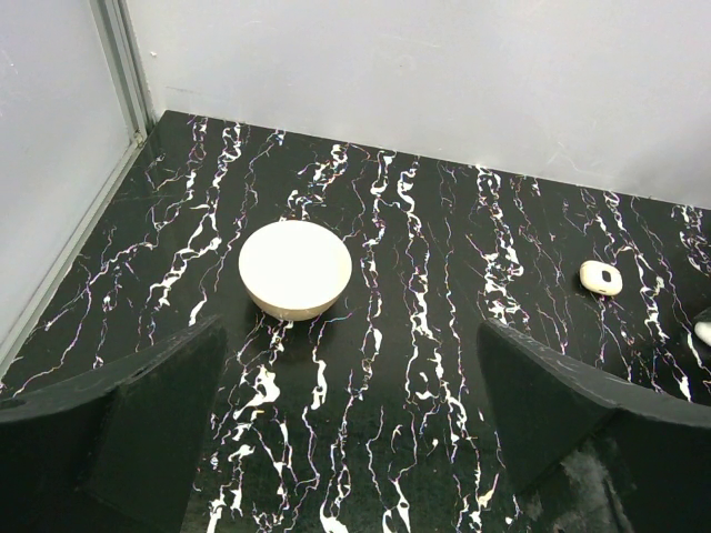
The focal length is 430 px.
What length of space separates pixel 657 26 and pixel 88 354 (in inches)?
28.89

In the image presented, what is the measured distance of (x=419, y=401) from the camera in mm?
443

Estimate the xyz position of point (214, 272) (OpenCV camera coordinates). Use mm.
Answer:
(-163, 2, 497)

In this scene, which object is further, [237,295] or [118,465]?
[237,295]

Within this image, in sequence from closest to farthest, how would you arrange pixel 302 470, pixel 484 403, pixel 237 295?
pixel 302 470 → pixel 484 403 → pixel 237 295

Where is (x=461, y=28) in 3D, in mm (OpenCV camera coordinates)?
(130, -302, 534)

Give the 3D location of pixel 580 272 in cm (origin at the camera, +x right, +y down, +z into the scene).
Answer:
(29.9, 0.3, 57.6)

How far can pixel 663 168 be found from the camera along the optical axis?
67.7 cm

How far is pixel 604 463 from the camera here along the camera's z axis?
0.244 feet

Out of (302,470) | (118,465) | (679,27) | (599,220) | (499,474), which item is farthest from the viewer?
(599,220)

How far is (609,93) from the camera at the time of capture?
1.926 feet

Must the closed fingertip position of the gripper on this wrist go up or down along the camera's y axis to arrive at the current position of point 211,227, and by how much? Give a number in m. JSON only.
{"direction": "up", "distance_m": 0.073}

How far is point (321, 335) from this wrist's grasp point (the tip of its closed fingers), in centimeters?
32.7

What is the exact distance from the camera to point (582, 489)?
8.1 centimetres

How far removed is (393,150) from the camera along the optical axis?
0.69 m

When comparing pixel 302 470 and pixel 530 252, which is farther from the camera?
pixel 530 252

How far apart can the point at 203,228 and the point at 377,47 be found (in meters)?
0.32

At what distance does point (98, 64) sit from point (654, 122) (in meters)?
0.76

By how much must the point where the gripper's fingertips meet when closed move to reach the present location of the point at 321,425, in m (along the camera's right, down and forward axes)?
(-0.032, 0.129, 0.264)

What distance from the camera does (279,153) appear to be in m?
0.64

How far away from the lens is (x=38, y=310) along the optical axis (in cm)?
43.5

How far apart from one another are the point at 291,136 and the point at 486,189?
1.022ft

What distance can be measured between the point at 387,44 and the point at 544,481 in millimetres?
572

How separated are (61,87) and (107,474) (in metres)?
0.55

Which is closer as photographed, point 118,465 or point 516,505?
point 118,465

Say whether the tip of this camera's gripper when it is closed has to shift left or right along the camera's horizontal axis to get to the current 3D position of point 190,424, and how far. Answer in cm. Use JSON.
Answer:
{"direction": "left", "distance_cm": 4.3}

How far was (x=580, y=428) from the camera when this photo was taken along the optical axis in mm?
83
